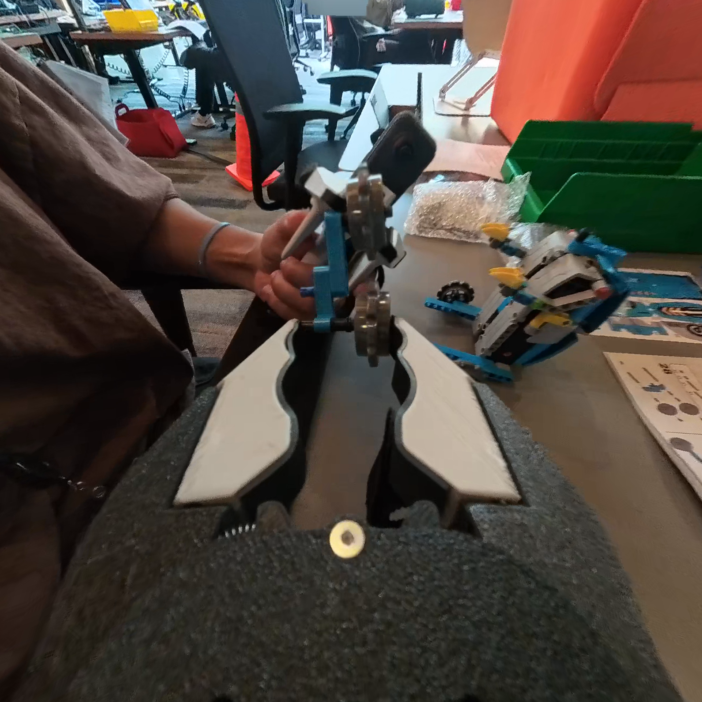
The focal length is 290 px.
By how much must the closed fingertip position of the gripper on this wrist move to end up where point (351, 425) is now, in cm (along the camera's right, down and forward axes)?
(0.1, 8.1, 10.9)

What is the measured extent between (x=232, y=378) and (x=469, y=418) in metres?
0.072

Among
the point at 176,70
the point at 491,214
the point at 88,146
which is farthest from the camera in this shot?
the point at 176,70

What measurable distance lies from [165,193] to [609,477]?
0.532 meters

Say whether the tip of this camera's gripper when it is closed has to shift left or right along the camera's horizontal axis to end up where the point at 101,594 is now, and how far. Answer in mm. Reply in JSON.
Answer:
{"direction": "left", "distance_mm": 40}

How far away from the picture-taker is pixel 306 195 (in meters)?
1.064

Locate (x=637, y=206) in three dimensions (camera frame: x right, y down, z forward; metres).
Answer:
(0.355, -0.180, 0.365)

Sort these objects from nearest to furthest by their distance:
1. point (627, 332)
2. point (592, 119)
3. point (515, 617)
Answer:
1. point (515, 617)
2. point (627, 332)
3. point (592, 119)

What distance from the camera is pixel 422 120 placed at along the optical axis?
2.701 ft

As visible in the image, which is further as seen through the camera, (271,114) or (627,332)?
(271,114)

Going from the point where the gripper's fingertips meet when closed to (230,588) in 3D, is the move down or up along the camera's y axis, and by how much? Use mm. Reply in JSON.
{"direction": "down", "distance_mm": 52}

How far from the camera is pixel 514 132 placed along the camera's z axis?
648 mm

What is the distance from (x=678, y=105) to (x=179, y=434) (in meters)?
0.774

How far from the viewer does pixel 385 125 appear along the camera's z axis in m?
0.821

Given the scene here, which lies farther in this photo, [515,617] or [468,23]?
[468,23]

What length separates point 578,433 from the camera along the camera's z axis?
0.254 metres

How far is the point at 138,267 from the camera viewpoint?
373 millimetres

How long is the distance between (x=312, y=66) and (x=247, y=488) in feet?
19.736

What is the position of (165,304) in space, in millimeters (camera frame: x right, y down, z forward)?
(-291, -73, 463)

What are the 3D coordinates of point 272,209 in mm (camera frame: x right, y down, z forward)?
(-317, -569, 1183)

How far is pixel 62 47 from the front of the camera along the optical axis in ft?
8.702

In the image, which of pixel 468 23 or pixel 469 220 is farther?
pixel 468 23

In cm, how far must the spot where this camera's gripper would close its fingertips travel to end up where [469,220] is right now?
37.3

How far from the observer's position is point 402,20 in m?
2.022

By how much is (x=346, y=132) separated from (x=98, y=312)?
2.936 metres

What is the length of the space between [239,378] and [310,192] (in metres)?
0.127

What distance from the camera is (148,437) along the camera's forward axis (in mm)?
310
